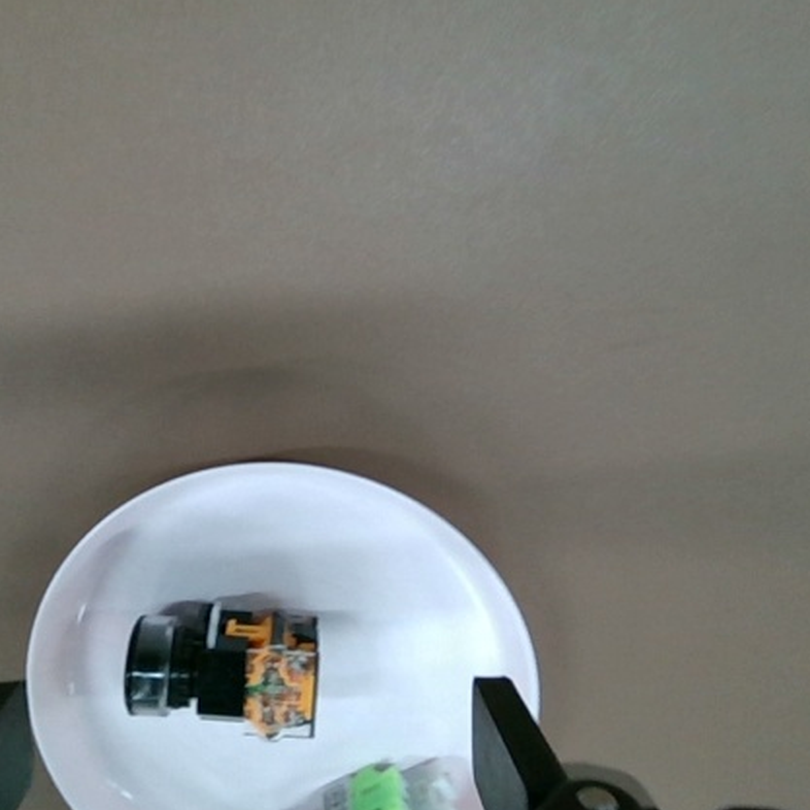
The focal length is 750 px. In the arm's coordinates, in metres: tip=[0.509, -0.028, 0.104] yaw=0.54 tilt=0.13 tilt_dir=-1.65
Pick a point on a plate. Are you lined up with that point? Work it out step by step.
Plate: pixel (181, 793)
Spot straight below the gripper: (288, 521)
Offset right in the image ≈ -0.045 m
Offset up in the image ≈ -0.116 m
Image right, in the arm's axes = (cos(yaw), sin(yaw)) = (cos(0.54), sin(0.54)) = (0.858, 0.514)
Image up, in the arm's axes = (-sin(yaw), cos(yaw)) = (-0.514, 0.858)
Move = offset right × image right + offset up × image up = -0.045 × (0.858, 0.514) + (-0.116) × (-0.514, 0.858) = (0.021, -0.123) m
Goal = tip + move = (0.509, -0.028) + (0.021, -0.123) = (0.530, -0.151) m
Distance to move = √(0.021² + (-0.123)²) = 0.125 m
Lined up (within 0.02 m)? 0.125 ≥ 0.02, so no
